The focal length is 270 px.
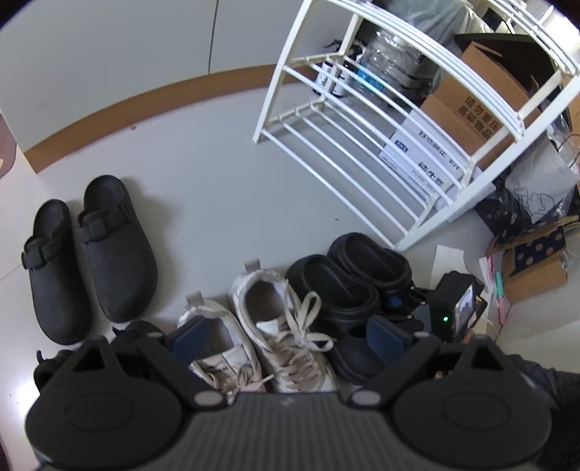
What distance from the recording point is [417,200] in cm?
63.7

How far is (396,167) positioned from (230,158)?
0.437 m

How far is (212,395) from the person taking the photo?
61 mm

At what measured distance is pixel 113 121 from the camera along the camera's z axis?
481 mm

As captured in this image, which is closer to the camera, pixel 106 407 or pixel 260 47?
pixel 106 407

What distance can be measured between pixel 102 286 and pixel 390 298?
0.465 metres

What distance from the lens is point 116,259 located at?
352 mm

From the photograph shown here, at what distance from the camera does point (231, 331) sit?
35.4 cm

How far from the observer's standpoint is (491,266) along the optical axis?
64.4cm

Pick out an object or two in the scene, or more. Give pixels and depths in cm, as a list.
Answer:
- floor (218,174): 53.7 cm
- white slatted shoe rack (363,152): 67.9 cm

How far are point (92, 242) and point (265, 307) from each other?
295 mm

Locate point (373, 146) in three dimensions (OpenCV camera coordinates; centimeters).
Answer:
(24.6, -31.8, 70.4)

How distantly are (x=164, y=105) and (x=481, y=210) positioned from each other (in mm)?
1005

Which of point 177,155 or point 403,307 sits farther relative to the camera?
point 177,155

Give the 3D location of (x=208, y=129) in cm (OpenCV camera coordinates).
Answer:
(-19.5, -31.0, 58.2)

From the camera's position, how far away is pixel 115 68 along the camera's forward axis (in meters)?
0.358

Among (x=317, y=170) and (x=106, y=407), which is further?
(x=317, y=170)

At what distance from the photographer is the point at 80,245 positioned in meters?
0.399
